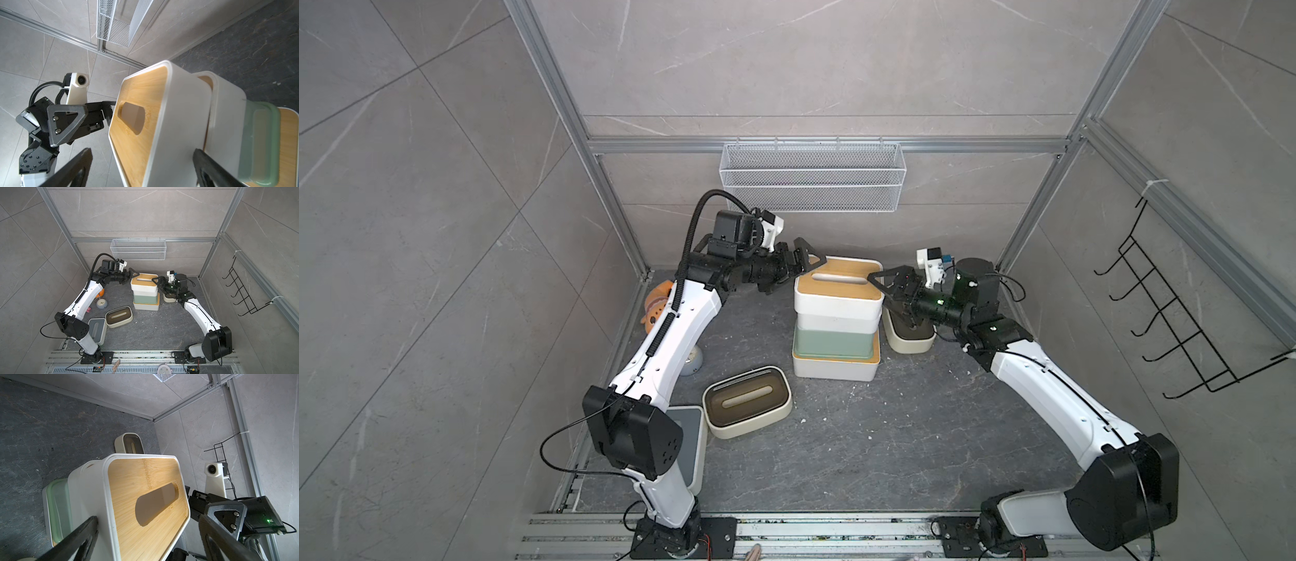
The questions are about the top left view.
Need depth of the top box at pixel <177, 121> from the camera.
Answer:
8.8 cm.
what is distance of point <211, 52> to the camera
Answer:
40.1 cm.
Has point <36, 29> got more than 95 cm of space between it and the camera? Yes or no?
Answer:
No.
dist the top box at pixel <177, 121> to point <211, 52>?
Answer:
42.3 cm.
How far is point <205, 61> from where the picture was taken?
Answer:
41.6 cm.
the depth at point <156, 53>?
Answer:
66.3 cm.
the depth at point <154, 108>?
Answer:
9.4 cm.
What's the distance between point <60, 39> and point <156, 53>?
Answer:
60.7 cm.
